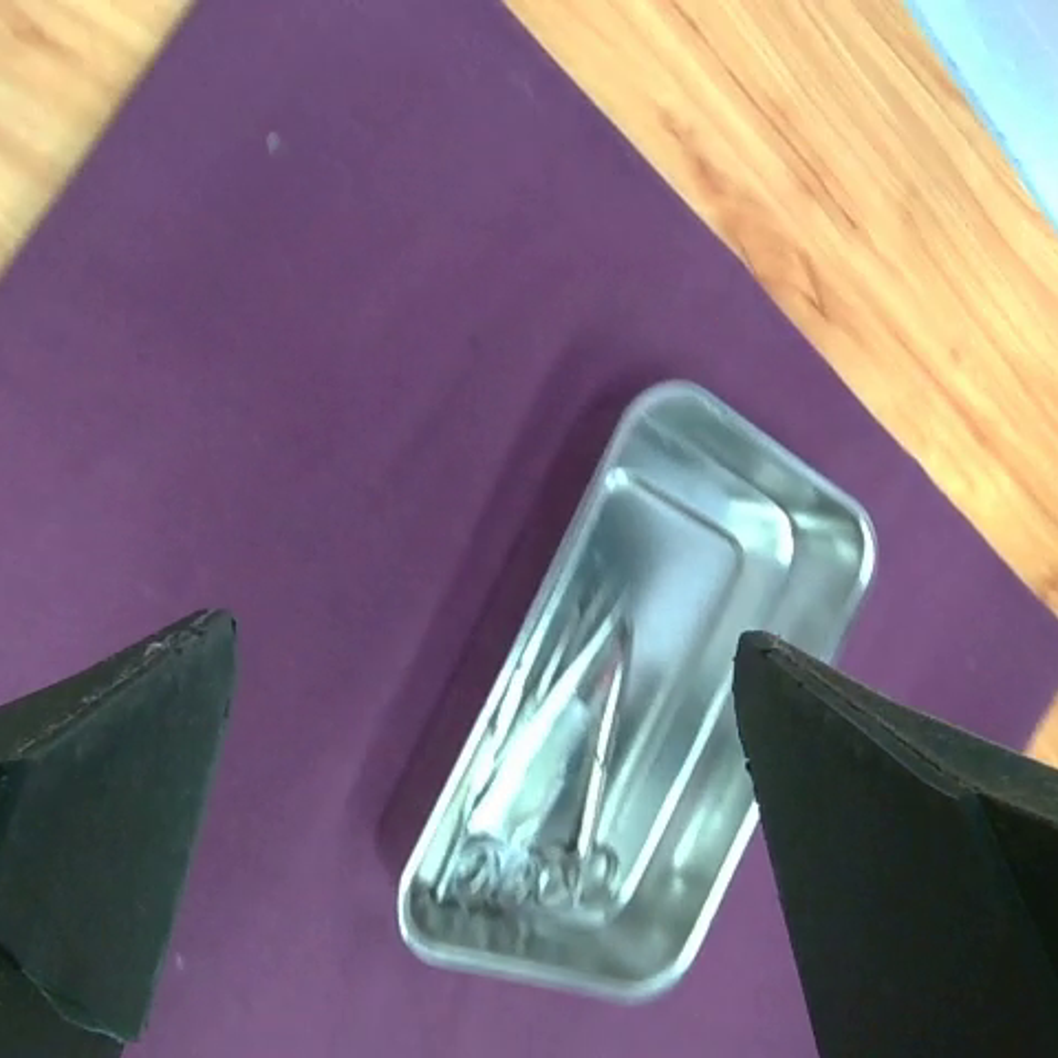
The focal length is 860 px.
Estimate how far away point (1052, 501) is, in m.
0.520
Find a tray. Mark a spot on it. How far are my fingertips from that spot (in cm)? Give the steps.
Where the fingertips would meet: at (481, 644), depth ≈ 14.9 cm
Tray: at (591, 821), depth ≈ 40.0 cm
Forward = object depth − fingertip depth = 40.0 − 14.9 = 25.1 cm
Right of the fingertips ≈ 5.0 cm
Down from the fingertips ≈ 11.4 cm
Total distance = √(forward² + right² + down²) = √(25.1² + 5.0² + 11.4²) = 28.0 cm
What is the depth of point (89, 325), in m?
0.275
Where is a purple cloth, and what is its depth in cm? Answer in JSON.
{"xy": [303, 369], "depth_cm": 30.7}
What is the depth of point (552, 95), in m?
0.331
